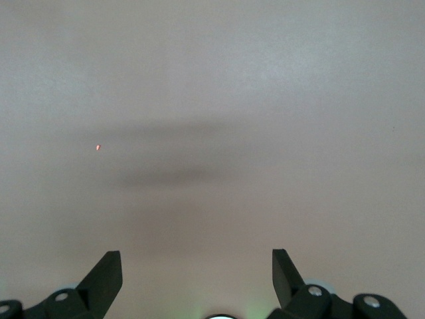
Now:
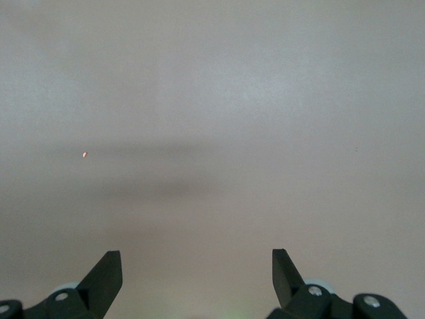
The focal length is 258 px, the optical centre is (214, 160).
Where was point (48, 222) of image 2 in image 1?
[68, 216]
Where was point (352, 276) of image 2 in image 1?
[387, 267]
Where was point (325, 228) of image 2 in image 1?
[356, 217]
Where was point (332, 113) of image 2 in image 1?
[364, 89]
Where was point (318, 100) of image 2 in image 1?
[347, 74]
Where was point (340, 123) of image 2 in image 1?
[374, 101]
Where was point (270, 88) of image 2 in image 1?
[291, 65]
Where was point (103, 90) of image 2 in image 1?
[111, 78]
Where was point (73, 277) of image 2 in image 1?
hidden
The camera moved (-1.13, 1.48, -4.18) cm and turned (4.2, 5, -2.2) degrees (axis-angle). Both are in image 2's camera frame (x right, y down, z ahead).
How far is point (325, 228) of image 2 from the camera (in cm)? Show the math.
Same point in image 1: (356, 217)
Lens distortion: small
Without the rotation = (356, 217) rotated by (-4.2, -5, 2.2) degrees = (328, 239)
Parallax in y = 239 - 228 = 11 px
Pixels from centre = 239 - 160 = 79 px
Depth = (focal length * move down - pixels from centre * move ahead) / parallax = (258 * 1.48 - 79 * (-4.18)) / 11 = (381.84 - (-330.22)) / 11 = 712.06 / 11 = 64.7 cm
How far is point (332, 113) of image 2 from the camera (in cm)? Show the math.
Same point in image 1: (364, 89)
Lens distortion: small
Without the rotation = (364, 89) rotated by (-4.2, -5, 2.2) degrees = (335, 117)
Parallax in y = 117 - 113 = 4 px, too small to triangulate
Depth by eye: about 60.0 cm
